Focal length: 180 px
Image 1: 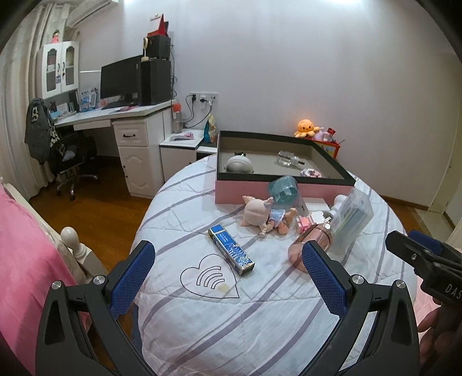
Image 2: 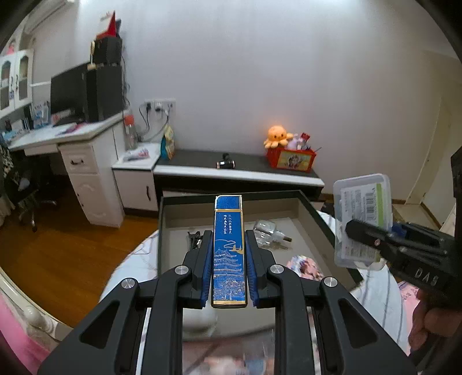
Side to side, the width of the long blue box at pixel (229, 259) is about 0.019 meters.
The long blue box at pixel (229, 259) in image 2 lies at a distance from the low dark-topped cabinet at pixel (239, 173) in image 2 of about 1.048 meters.
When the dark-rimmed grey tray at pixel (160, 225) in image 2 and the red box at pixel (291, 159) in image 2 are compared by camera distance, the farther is the red box.
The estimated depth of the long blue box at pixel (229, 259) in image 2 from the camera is 0.092 meters.
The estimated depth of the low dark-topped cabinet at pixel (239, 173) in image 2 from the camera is 1.127 meters.
